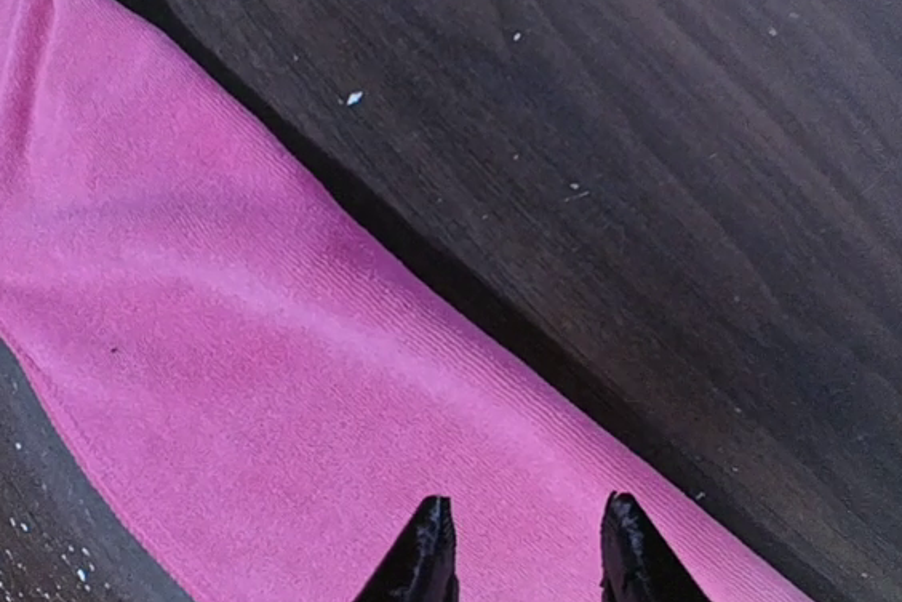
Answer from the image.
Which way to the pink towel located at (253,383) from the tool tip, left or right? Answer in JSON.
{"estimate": "left"}
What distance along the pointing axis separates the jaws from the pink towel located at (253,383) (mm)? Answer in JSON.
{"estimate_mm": 54}
